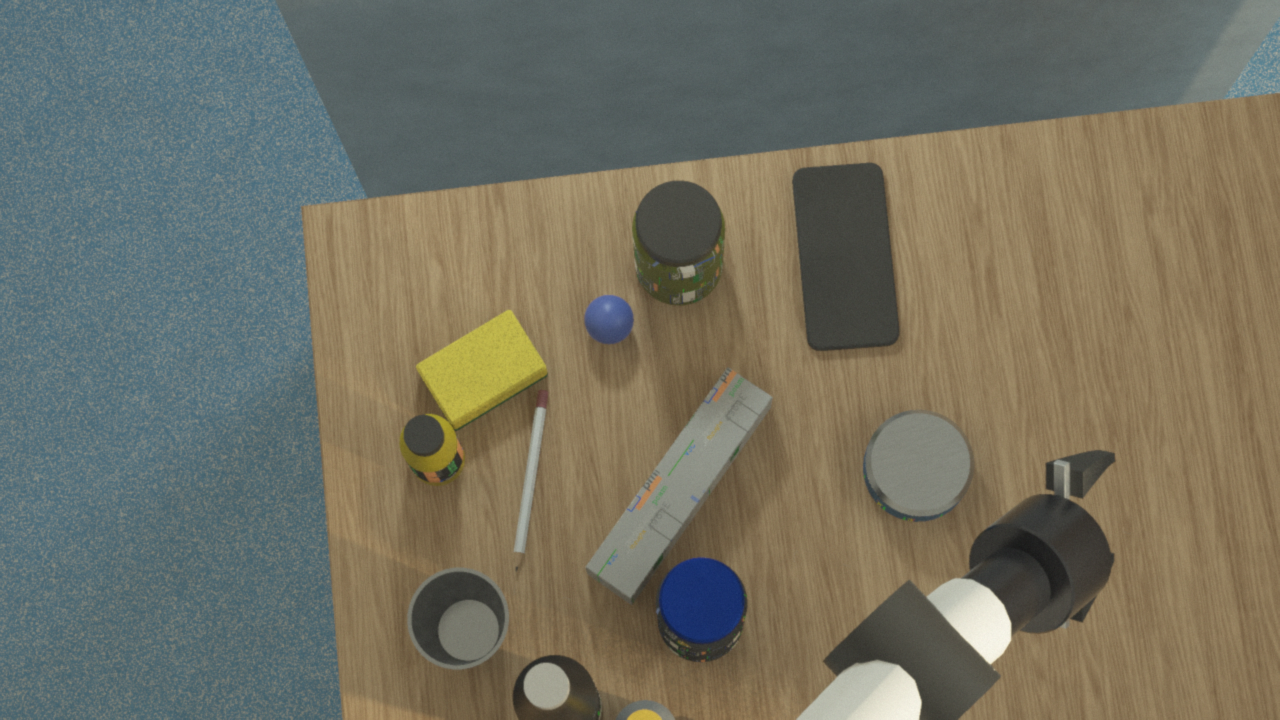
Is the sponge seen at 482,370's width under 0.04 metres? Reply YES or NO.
NO

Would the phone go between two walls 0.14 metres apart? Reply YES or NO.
YES

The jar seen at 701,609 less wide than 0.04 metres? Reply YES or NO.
NO

